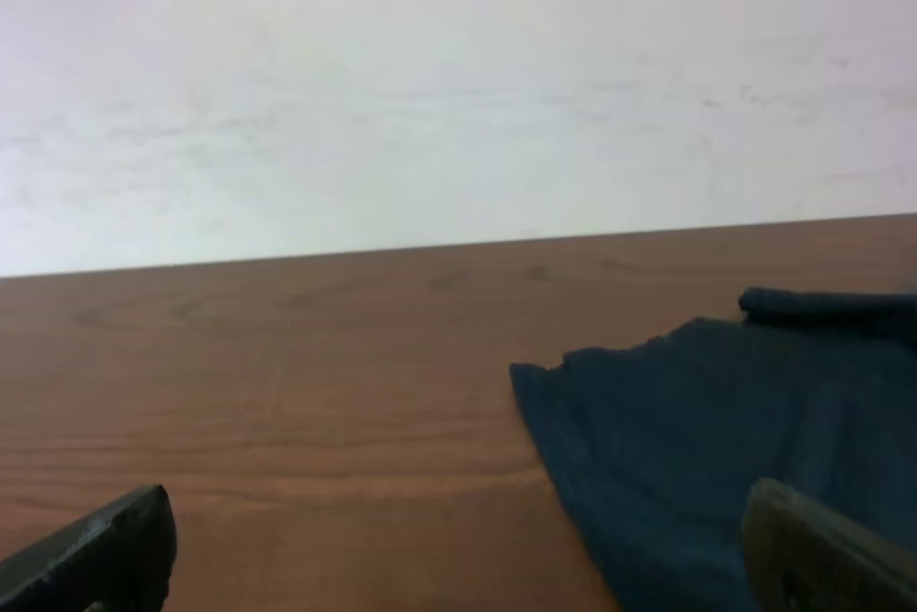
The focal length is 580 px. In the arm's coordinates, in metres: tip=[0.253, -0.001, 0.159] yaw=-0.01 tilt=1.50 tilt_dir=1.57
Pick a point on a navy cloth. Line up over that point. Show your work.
Navy cloth: at (853, 395)
Going straight down, the gripper lands: below the picture
Error right in the picture ~ 0.215 m
Error up in the picture ~ 0.200 m
Picture right, in the arm's axes = (cos(yaw), sin(yaw)) = (cos(-0.01), sin(-0.01)) = (1.000, -0.010)
Picture up, in the arm's axes = (-sin(yaw), cos(yaw)) = (0.010, 1.000)
Move = error right * picture right + error up * picture up = 0.215 * (1.000, -0.010) + 0.200 * (0.010, 1.000) = (0.217, 0.198) m
New position = tip + move = (0.253, -0.001) + (0.217, 0.198) = (0.470, 0.197) m
Distance to move = sqrt(0.217**2 + 0.198**2) = 0.294 m
Already lined up (within 0.02 m)? 0.294 >= 0.02, so no
